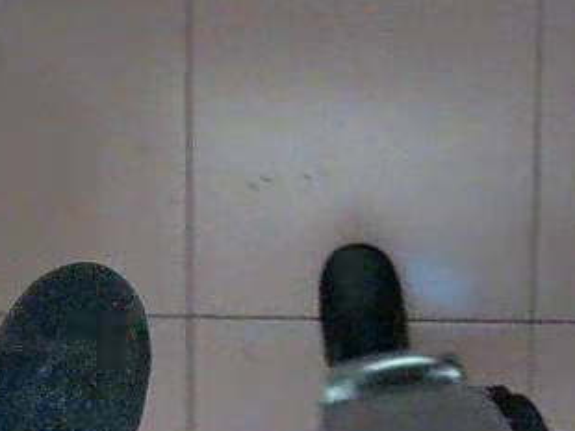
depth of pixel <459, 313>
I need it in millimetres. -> 625 millimetres
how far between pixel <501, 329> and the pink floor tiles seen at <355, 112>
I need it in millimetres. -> 220 millimetres
